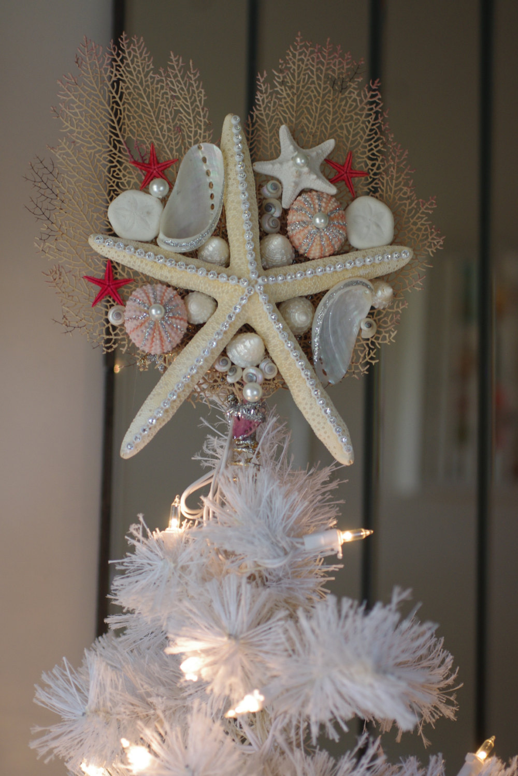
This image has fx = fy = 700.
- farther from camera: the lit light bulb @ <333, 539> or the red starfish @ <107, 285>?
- The red starfish is the more distant one.
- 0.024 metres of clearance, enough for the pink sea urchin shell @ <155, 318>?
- No.
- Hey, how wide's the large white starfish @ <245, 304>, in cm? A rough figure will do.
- That'd be about 20 centimetres.
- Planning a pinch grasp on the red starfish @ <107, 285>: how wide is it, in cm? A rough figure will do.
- Probably around 3 centimetres.
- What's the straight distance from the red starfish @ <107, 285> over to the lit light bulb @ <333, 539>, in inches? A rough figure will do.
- That's roughly 9 inches.
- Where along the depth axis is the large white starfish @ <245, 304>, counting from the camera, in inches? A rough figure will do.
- The camera is 18 inches from the large white starfish @ <245, 304>.
